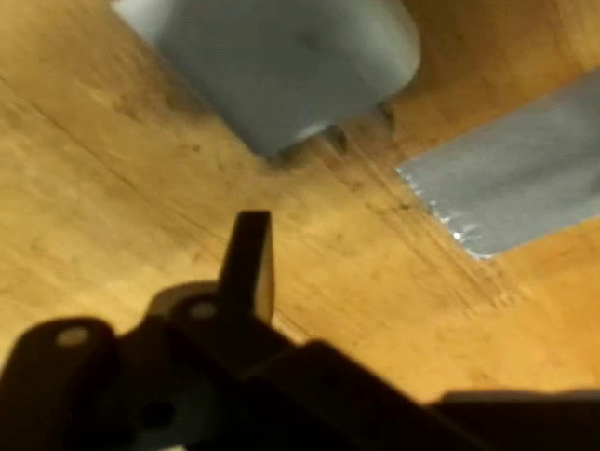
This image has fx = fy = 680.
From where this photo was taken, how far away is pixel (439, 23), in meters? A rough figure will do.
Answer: Its depth is about 0.15 meters.
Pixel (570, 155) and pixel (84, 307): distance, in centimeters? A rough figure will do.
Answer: Around 16 centimeters, point to point.
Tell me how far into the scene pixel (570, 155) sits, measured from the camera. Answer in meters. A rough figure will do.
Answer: Around 0.17 meters.
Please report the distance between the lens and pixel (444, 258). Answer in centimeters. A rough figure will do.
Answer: Pixel (444, 258) sits about 21 centimeters away.
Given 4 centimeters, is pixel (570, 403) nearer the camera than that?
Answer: no
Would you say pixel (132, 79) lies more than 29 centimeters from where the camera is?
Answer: no
